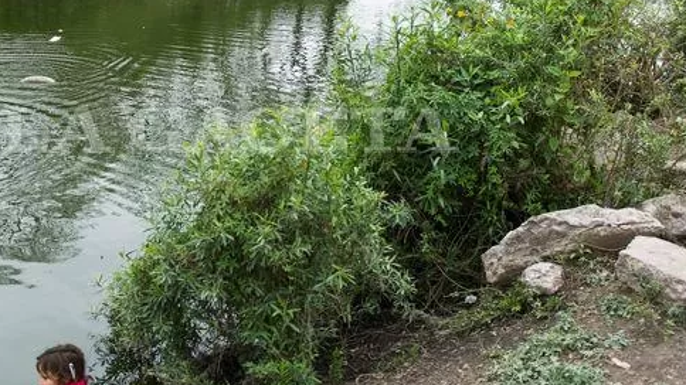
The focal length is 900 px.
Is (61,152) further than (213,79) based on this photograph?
No

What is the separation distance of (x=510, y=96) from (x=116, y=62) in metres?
9.83

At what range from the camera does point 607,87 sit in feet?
25.1

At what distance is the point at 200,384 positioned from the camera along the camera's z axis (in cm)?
569

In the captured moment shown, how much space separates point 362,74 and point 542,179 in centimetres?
157

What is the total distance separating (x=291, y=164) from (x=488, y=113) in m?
1.85

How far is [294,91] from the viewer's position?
1358cm

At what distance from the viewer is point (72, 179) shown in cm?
985

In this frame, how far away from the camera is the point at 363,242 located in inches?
222

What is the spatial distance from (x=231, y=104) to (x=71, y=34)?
17.5 feet

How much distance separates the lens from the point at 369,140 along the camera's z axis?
658 centimetres

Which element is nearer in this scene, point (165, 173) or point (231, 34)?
point (165, 173)

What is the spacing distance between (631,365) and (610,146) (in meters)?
2.59

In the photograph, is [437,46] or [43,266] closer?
[437,46]

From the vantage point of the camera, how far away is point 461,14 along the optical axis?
6.95 m

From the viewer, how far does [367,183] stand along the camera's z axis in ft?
21.4

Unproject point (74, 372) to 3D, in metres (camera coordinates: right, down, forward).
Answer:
(-1.57, 1.06, 5.18)

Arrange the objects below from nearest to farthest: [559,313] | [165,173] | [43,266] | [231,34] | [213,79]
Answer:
[559,313], [43,266], [165,173], [213,79], [231,34]

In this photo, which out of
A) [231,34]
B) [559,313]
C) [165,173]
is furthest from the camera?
[231,34]

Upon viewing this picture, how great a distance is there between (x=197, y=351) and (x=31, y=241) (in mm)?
3276

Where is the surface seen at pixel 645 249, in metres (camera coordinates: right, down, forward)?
(1.90, 0.35, 6.02)

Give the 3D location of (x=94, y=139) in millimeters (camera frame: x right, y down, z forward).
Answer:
(-3130, -662, 11028)

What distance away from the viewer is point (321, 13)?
65.7ft
